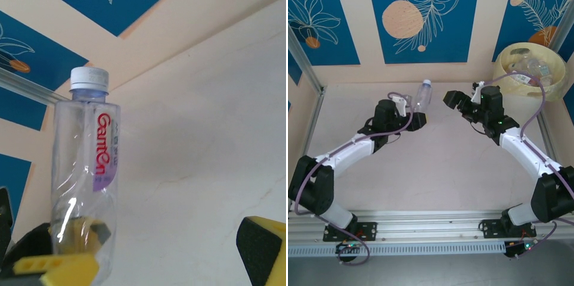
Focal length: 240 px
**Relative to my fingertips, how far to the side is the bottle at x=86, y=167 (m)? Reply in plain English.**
0.029m to the left, more or less.

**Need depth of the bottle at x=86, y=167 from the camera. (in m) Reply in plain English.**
Roughly 0.187m from the viewpoint.

